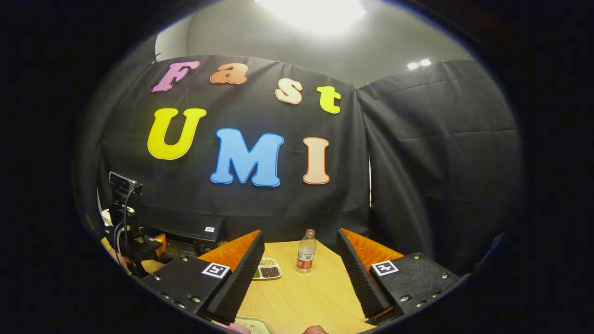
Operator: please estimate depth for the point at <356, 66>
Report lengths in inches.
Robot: approximately 38.9 inches
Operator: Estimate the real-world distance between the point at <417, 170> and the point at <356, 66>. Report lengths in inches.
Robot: approximately 46.4 inches
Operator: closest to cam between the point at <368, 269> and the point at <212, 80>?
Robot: the point at <368, 269>
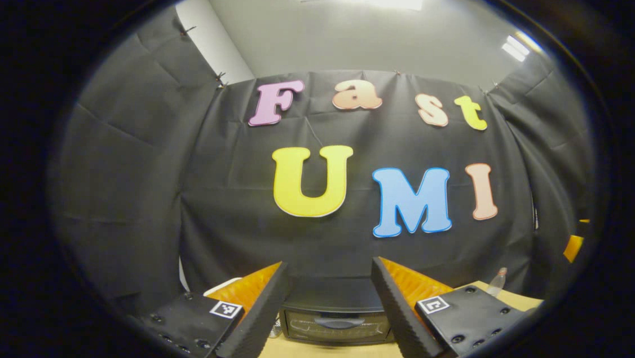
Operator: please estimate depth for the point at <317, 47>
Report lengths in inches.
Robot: approximately 69.8 inches
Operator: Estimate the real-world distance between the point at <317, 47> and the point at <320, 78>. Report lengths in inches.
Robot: approximately 57.6 inches
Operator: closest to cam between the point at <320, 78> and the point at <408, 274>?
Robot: the point at <408, 274>
